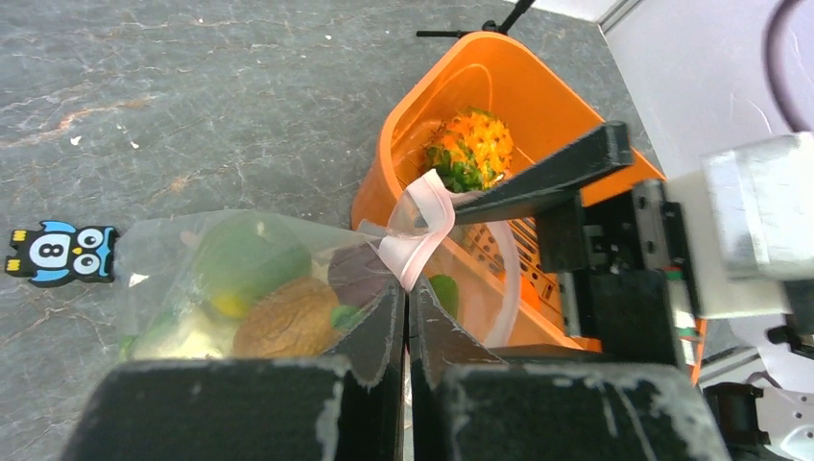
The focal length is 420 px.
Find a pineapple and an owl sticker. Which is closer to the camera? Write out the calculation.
Pineapple: at (470, 146), depth: about 44.8 cm
Owl sticker: at (63, 252), depth: about 34.2 cm
Comparison: 34.2 < 44.8
Closer to the camera: owl sticker
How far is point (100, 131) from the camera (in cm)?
40.3
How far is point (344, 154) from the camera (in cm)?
51.1
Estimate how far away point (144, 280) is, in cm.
37.0
